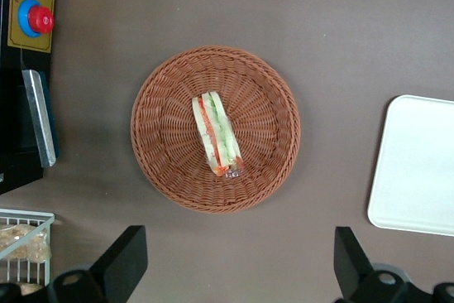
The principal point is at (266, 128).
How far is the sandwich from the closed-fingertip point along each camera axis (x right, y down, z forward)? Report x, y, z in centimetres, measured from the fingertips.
(-6.1, -2.3, 34.9)
